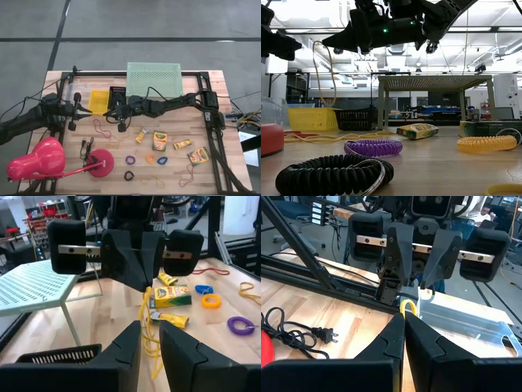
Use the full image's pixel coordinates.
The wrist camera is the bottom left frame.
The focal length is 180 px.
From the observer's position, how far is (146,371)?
0.305 metres

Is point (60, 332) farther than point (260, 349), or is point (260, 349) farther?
point (60, 332)

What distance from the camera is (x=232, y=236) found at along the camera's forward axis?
13.812 ft

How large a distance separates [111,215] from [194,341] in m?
0.186

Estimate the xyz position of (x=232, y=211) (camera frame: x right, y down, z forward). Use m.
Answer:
(2.341, -1.891, 3.964)

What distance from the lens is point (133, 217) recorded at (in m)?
0.216

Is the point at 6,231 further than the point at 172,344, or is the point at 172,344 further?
the point at 6,231

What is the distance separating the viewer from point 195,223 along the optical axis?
0.698 metres

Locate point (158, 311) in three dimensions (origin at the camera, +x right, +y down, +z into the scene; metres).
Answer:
(0.074, 0.047, 0.465)

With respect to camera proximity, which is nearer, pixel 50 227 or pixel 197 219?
pixel 50 227

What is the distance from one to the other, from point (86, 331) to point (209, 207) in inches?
25.13

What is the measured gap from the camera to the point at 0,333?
1.556 ft

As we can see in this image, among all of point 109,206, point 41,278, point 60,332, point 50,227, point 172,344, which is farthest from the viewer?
point 60,332

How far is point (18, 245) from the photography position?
467.8cm

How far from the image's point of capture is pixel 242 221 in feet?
12.781

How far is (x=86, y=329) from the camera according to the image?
456 mm

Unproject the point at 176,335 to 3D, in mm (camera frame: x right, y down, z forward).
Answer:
(21, 19, 82)

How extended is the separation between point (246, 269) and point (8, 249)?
16.204 ft

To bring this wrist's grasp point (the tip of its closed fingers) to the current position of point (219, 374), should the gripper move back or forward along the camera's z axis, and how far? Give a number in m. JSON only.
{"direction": "back", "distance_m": 0.064}

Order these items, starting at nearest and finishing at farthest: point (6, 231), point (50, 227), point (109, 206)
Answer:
point (50, 227) → point (109, 206) → point (6, 231)

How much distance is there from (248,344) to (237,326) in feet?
0.171

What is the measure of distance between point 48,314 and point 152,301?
0.333m

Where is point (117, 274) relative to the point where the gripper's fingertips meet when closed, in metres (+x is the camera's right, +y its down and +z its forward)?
(-0.027, -0.042, 0.085)

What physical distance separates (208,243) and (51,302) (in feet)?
2.289

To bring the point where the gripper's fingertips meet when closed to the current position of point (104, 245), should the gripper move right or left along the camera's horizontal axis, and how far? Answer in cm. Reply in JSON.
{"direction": "left", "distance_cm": 4.1}

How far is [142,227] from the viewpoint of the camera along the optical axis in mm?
210

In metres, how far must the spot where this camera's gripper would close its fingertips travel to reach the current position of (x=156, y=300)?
0.369
